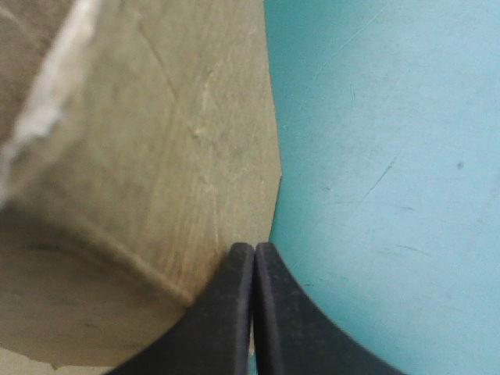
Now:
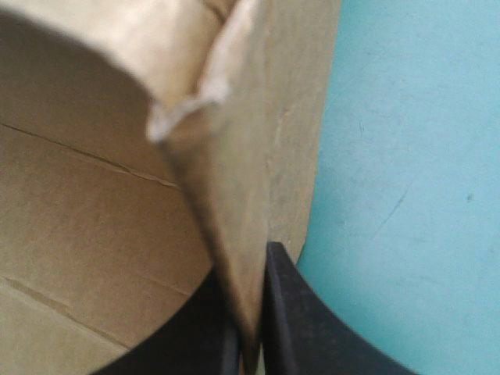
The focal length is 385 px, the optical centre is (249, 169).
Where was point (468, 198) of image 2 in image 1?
[458, 165]
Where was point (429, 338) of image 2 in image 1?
[412, 306]
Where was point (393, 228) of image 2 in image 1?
[380, 195]
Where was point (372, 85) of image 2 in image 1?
[365, 49]
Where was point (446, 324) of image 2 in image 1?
[431, 292]
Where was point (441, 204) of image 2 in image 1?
[430, 171]
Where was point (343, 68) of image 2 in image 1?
[335, 31]
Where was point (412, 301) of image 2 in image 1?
[397, 269]
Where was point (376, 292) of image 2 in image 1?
[360, 259]
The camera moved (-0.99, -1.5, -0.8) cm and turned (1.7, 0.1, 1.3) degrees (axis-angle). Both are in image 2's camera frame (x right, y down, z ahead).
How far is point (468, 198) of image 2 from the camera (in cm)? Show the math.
In image 1: (458, 165)
Lens distortion: small
Without the rotation = (458, 165) rotated by (-1.7, -0.1, -1.3) degrees = (457, 172)
Parallax in y = 172 - 198 = -26 px
Pixels from centre = 172 - 169 = 3 px
Depth = (focal length * move down - pixels from centre * move ahead) / parallax = (385 * (-1.5) - 3 * (-0.8)) / (-26) = (-577.5 - (-2.4)) / (-26) = -575.1 / (-26) = 22.1 cm
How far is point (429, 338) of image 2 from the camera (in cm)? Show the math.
In image 1: (412, 306)
Lens distortion: small
Without the rotation = (412, 306) rotated by (-1.7, -0.1, -1.3) degrees = (416, 315)
Parallax in y = 315 - 338 = -23 px
Pixels from centre = 315 - 169 = 146 px
Depth = (focal length * move down - pixels from centre * move ahead) / parallax = (385 * (-1.5) - 146 * (-0.8)) / (-23) = (-577.5 - (-116.8)) / (-23) = -460.7 / (-23) = 20.0 cm
